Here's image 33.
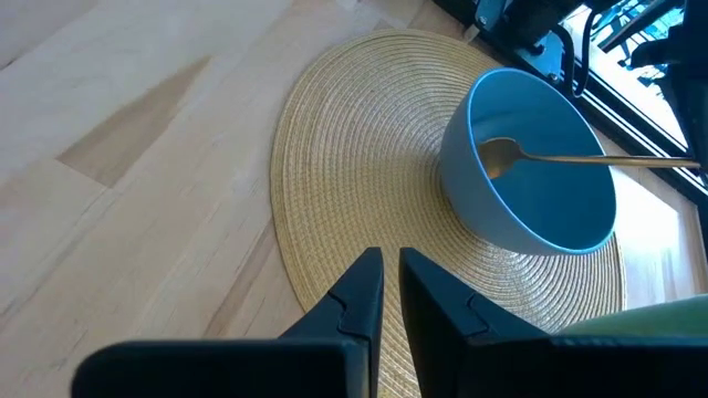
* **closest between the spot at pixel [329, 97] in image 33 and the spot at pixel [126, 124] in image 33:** spot at pixel [126, 124] in image 33
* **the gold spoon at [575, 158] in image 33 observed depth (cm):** 26.6
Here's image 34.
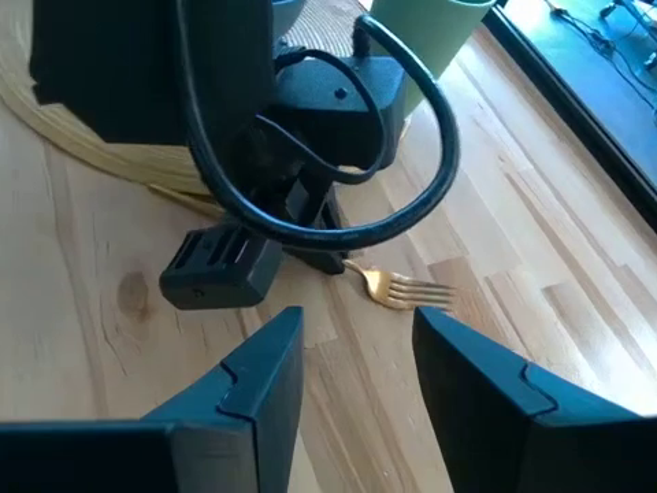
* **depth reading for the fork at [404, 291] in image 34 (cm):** 30.7
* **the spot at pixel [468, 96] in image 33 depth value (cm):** 23.2
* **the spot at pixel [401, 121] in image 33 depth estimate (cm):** 29.8
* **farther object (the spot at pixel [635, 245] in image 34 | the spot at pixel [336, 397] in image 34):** spot at pixel [635, 245] in image 34
